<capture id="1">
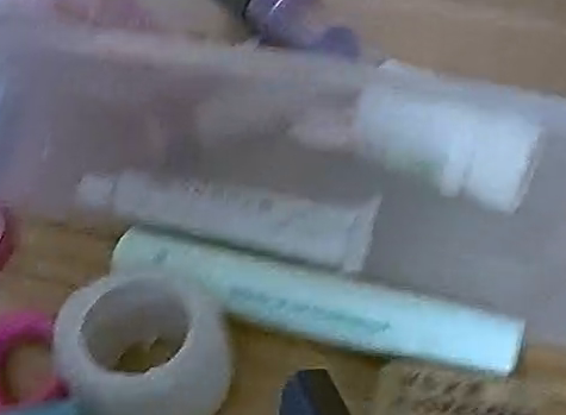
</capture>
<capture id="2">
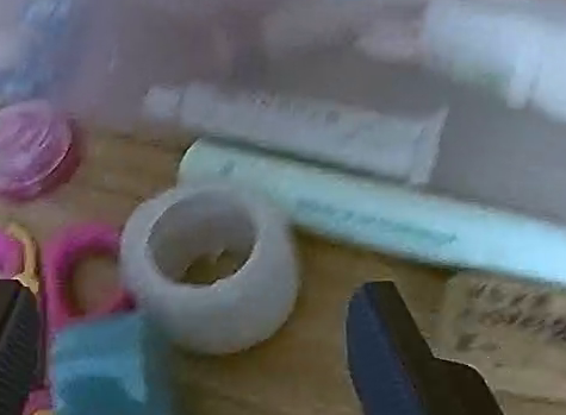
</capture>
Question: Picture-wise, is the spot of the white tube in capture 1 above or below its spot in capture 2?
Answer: below

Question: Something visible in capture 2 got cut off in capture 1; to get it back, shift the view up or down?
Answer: down

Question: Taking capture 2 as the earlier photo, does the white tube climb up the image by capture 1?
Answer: no

